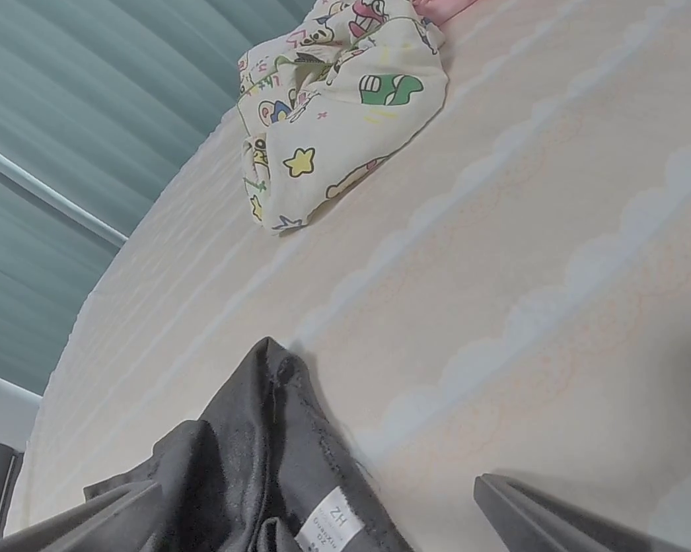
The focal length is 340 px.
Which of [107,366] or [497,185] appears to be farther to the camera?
[107,366]

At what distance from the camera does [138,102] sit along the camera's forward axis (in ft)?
3.980

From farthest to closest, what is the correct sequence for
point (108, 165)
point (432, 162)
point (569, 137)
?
1. point (108, 165)
2. point (432, 162)
3. point (569, 137)

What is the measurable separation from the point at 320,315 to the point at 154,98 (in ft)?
4.954

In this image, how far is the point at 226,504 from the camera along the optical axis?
122 millimetres

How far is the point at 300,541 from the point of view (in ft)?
0.323

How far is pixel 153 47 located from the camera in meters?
1.118

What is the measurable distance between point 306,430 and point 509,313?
9.1cm

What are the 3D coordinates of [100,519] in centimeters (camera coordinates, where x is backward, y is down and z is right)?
(-4.9, 5.0, -5.1)

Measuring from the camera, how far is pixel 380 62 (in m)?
0.230

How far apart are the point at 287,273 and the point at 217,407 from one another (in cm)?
10.0

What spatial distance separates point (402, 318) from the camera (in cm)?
15.0

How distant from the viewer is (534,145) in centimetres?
15.4

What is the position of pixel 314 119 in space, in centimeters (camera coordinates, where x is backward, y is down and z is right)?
(-23.3, -11.1, -2.0)

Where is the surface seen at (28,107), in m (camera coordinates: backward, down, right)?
(-1.028, -0.771, -1.323)

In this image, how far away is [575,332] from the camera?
0.101m

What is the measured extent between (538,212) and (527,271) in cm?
2.9

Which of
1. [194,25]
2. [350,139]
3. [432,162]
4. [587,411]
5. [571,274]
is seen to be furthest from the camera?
[194,25]

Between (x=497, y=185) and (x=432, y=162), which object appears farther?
(x=432, y=162)

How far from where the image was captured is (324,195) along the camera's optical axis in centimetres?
22.8

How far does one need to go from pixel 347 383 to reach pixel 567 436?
9.1 cm

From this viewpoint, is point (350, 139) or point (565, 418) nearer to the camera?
point (565, 418)

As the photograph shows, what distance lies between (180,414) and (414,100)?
10.86 inches
